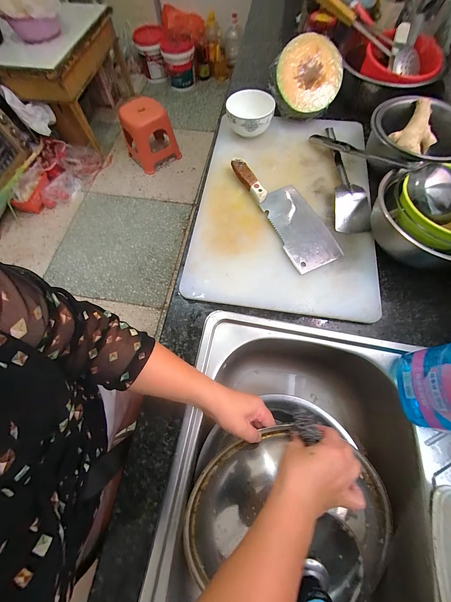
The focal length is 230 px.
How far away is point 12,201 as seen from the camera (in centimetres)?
143.1

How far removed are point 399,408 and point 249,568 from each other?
40.1cm

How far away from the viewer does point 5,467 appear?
14.9 cm

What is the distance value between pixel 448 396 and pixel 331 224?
33.7 cm

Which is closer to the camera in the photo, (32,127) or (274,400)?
(274,400)

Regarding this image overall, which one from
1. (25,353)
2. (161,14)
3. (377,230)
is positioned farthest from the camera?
(161,14)

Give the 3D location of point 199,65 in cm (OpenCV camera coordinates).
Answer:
(-22.2, -198.3, 192.1)

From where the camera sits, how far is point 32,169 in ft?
4.78

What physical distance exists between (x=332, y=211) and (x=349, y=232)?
0.195 ft

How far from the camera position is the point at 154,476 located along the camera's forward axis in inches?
12.66

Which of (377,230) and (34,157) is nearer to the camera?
(377,230)

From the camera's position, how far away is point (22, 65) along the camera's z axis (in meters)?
1.31

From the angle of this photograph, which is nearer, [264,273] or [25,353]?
[25,353]

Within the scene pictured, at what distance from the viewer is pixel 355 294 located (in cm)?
41.2

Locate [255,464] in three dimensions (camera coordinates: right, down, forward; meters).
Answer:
(0.045, 0.245, 0.342)

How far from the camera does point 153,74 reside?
5.998 feet

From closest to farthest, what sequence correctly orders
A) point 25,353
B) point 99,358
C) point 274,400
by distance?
point 25,353 < point 99,358 < point 274,400

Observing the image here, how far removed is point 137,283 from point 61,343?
113.7 centimetres

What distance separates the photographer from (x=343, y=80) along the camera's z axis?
552 mm

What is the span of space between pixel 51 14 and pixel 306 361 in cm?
195.1

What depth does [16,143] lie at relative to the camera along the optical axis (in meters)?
1.42

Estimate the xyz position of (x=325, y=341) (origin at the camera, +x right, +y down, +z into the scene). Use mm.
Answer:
(170, 69, 386)

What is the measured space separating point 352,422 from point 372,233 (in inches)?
15.28
